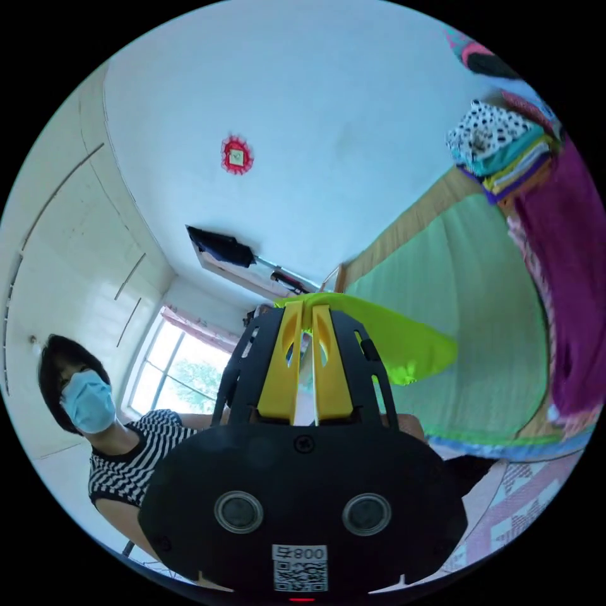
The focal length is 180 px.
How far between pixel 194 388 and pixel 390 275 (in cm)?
567.4

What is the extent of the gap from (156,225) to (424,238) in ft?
14.203

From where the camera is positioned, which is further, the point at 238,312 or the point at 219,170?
the point at 238,312

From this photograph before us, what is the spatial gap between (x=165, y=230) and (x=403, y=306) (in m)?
4.080

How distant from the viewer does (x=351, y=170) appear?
1088mm

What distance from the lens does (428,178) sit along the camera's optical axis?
0.900 metres

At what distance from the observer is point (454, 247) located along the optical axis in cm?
71.9

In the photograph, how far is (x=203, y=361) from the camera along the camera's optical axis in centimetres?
457.2

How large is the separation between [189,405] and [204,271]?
3.970 metres

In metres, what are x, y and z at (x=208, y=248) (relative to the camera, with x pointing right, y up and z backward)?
(-1.474, 0.913, -2.336)

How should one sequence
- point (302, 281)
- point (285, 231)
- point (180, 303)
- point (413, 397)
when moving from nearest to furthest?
point (413, 397)
point (285, 231)
point (302, 281)
point (180, 303)

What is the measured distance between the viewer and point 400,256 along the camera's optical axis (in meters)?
1.181

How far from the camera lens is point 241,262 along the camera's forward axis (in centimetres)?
243.2

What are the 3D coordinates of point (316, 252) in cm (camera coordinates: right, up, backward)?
(11.6, 69.5, -209.2)

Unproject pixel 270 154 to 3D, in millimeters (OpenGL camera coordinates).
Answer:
(-305, 1289, -1133)

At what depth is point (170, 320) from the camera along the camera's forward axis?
4248 mm

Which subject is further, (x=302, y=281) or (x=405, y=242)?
(x=302, y=281)

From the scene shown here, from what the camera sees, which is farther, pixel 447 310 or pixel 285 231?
pixel 285 231

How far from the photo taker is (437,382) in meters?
0.565

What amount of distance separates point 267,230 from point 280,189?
64.1 cm

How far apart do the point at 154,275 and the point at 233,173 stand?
4103 millimetres

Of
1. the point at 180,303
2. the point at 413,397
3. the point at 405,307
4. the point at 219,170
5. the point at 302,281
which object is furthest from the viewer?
the point at 180,303

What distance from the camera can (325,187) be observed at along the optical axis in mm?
1303
